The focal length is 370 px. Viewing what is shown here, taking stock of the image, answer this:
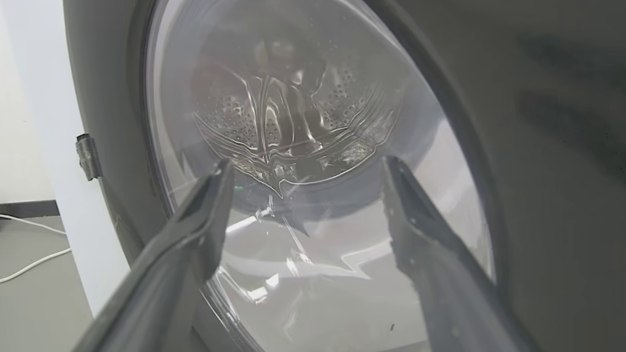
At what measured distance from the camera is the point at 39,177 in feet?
3.357

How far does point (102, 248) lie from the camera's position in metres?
0.470

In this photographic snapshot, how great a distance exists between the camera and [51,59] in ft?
1.169

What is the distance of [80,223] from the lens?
44.9 centimetres

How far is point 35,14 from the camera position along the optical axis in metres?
0.337

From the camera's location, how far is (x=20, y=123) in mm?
938

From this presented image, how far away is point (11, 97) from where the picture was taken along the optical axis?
2.969 feet

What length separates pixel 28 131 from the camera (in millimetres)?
951

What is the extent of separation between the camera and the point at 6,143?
96.4 cm
